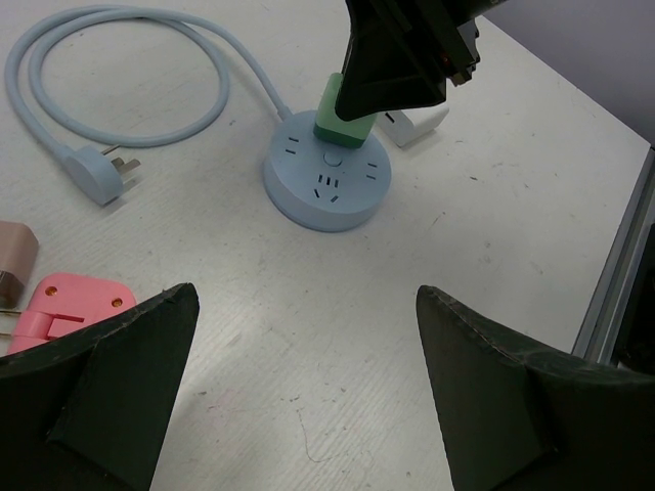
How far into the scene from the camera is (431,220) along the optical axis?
1.165 ft

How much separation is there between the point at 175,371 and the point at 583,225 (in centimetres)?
43.0

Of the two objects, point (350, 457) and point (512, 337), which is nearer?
point (512, 337)

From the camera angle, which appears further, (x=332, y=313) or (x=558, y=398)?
(x=332, y=313)

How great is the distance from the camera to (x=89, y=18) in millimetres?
340

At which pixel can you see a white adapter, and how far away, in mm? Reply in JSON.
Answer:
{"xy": [415, 125], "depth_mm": 360}

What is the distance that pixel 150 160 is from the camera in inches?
11.93

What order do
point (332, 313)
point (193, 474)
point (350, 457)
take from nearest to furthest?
1. point (193, 474)
2. point (350, 457)
3. point (332, 313)

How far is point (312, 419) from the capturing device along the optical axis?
0.834 ft

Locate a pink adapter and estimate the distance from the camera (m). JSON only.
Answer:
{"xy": [66, 307], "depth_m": 0.227}

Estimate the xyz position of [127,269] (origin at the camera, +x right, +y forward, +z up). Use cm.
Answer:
(-12.6, 26.3, -1.3)

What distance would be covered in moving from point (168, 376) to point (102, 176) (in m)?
0.18

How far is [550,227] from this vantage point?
1.296ft

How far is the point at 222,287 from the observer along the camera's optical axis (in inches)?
10.85

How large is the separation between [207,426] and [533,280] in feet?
0.97

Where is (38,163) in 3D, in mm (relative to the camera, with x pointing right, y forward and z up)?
(-196, 277, 60)

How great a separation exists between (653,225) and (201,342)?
19.17 inches

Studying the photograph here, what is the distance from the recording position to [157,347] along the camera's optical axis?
0.379 feet

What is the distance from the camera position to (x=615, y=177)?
0.47 meters
